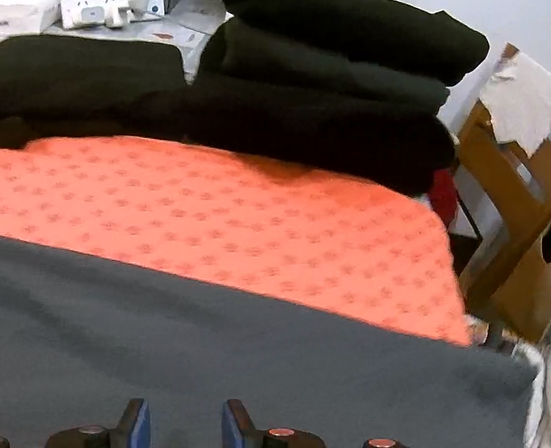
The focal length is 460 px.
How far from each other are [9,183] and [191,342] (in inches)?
8.88

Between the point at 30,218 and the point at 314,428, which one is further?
the point at 30,218

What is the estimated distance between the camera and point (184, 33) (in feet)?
2.48

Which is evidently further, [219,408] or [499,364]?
[499,364]

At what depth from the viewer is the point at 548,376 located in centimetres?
65.9

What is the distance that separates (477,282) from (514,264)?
119 mm

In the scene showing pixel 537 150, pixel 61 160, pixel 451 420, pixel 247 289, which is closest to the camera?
pixel 451 420

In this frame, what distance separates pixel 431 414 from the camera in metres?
0.26

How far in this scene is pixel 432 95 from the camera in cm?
41.7

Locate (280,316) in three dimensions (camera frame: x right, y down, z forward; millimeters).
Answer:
(3, 59, 294)

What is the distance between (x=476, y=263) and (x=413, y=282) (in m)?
0.73

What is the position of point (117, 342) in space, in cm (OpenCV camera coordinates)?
(-8.9, 6.6, 24.6)

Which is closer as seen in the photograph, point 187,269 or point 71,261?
point 71,261

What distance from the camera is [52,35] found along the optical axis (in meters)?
0.47

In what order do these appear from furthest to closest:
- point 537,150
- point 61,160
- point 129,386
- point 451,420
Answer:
1. point 537,150
2. point 61,160
3. point 451,420
4. point 129,386

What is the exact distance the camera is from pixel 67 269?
0.28 m

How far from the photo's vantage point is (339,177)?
0.46 m

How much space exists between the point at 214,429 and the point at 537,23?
1.29 m

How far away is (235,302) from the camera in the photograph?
0.29 m

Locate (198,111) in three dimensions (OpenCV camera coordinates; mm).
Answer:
(-69, -108, 428)

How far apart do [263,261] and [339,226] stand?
0.09 meters

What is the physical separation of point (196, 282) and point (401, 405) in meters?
0.15

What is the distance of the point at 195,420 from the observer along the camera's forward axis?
0.734 feet
